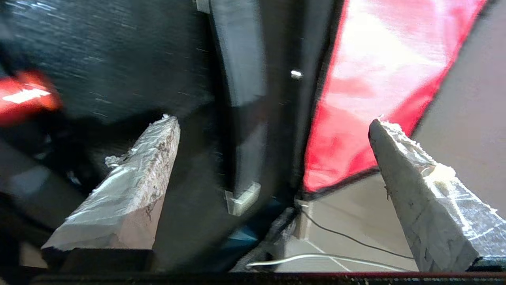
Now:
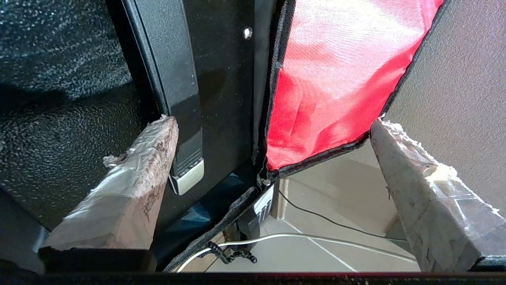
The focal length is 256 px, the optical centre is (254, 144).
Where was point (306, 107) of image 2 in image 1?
[342, 133]
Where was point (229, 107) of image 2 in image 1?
[276, 136]
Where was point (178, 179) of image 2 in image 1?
[235, 200]
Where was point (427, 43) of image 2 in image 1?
[453, 74]
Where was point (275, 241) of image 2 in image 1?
[299, 261]
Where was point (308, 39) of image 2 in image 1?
[346, 75]
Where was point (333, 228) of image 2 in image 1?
[359, 249]
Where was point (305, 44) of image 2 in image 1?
[343, 80]
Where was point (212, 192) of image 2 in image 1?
[256, 213]
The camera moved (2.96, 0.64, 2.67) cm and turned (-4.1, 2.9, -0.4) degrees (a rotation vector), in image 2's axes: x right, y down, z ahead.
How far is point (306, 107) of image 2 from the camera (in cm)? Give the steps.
Same point in image 1: (342, 133)
Lens distortion: small
With the camera's turn undone = (342, 133) rotated by (4.1, -2.9, 0.4) degrees = (328, 115)
Shift in x = 328 − 306 = 22 px
Pixels from centre = 328 − 254 = 74 px
Depth = (focal length × move right − pixels from centre × move ahead) / shift = (256 × 2.96 − 74 × 2.67) / 22 = (757.76 − 197.58) / 22 = 560.18 / 22 = 25.5 cm
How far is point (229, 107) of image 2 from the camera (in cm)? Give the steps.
Same point in image 1: (276, 136)
Lens distortion: small
With the camera's turn undone = (276, 136) rotated by (4.1, -2.9, 0.4) degrees = (263, 118)
Shift in x = 263 − 229 = 34 px
Pixels from centre = 263 − 254 = 9 px
Depth = (focal length × move right − pixels from centre × move ahead) / shift = (256 × 2.96 − 9 × 2.67) / 34 = (757.76 − 24.03) / 34 = 733.73 / 34 = 21.6 cm
